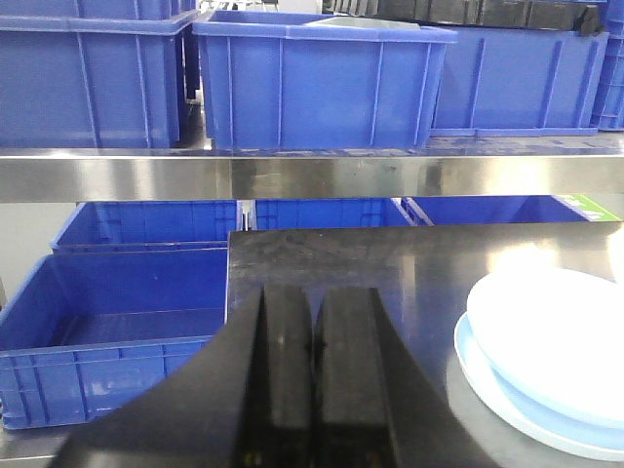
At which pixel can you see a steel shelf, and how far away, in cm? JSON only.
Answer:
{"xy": [292, 175], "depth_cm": 62.1}

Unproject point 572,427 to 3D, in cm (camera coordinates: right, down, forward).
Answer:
(19.5, 15.2, 34.4)

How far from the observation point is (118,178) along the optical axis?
596mm

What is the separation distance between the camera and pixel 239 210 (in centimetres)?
137.1

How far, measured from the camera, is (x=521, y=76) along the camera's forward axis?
78.5 cm

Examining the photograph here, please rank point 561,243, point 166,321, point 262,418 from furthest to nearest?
point 166,321, point 561,243, point 262,418

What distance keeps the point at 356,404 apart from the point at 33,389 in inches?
35.13

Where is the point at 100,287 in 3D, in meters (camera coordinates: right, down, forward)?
(-0.450, 0.166, 1.095)

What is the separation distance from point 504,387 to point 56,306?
94.7cm

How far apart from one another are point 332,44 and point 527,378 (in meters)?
0.46

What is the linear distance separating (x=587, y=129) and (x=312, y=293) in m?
0.62

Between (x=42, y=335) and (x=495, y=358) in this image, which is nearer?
(x=495, y=358)

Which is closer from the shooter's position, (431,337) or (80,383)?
(431,337)

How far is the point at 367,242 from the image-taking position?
0.63 m

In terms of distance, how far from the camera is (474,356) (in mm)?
408

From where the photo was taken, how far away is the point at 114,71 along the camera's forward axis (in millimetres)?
589

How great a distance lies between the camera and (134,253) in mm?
1073

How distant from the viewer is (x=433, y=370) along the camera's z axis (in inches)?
16.36
